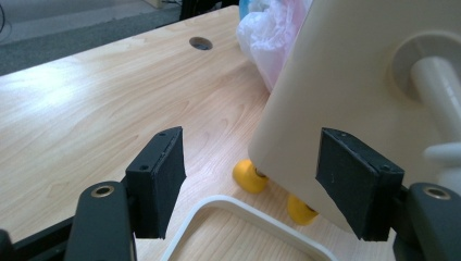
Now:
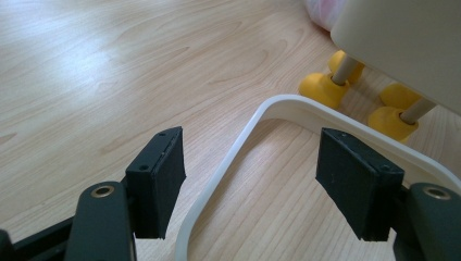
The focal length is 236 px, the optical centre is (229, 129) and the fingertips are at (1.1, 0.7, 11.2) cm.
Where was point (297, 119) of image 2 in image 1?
[226, 207]
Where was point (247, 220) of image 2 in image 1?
out of view
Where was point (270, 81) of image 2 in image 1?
[208, 166]
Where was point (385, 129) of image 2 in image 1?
[296, 214]
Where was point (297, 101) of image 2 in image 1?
[224, 201]
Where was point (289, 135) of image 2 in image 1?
[220, 222]
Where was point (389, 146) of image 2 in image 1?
[292, 237]
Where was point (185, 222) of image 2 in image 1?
out of view
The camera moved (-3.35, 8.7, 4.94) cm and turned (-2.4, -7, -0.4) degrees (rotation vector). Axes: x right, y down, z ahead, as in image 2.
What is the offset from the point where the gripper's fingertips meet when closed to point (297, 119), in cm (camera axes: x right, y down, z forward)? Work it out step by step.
In image 1: (226, 207)
Lens distortion: small
Corrected for the turn = (226, 207) rotated by (2.4, 7, 0.4) degrees = (254, 197)
Disparity in y = 197 - 119 = 78 px
Pixels from centre = 197 - 129 = 68 px
Depth = (focal length * move down - pixels from centre * move ahead) / disparity = (236 * 8.7 - 68 * 4.94) / 78 = (2053.2 - 335.92) / 78 = 1717.28 / 78 = 22.0 cm
Right of the camera = (x - centre x) * depth / focal length = (297 - 229) * 22.0 / 236 = 6.3 cm
Down from the camera = (y - centre y) * depth / focal length = (119 - 129) * 22.0 / 236 = -0.9 cm
From the fingertips = (right, down, depth) - fingertips = (6.3, -0.9, 22.0) - (1.1, 0.7, 11.2) = (5.2, -1.6, 10.8) cm
Would the fingertips close on that exact spot? no
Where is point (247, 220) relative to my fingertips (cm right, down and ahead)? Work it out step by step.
In image 1: out of view, so can't triangulate
Estimated depth: about 16.3 cm
Right of the camera = (x - centre x) * depth / focal length = (247 - 229) * 16.3 / 236 = 1.2 cm
Down from the camera = (y - centre y) * depth / focal length = (220 - 129) * 16.3 / 236 = 6.3 cm
From the fingertips = (right, down, depth) - fingertips = (1.2, 6.3, 16.3) - (1.1, 0.7, 11.2) = (0.1, 5.6, 5.1) cm
Would the fingertips close on that exact spot? no
